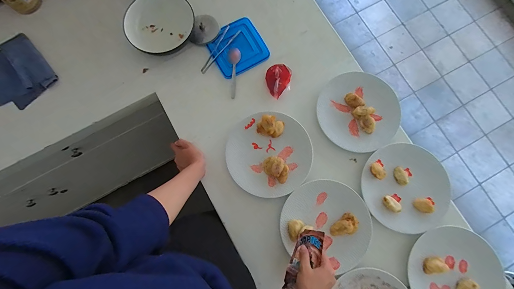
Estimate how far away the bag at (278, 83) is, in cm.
60.2
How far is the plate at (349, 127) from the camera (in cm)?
58.7
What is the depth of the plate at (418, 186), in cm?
55.2
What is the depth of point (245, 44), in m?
0.625
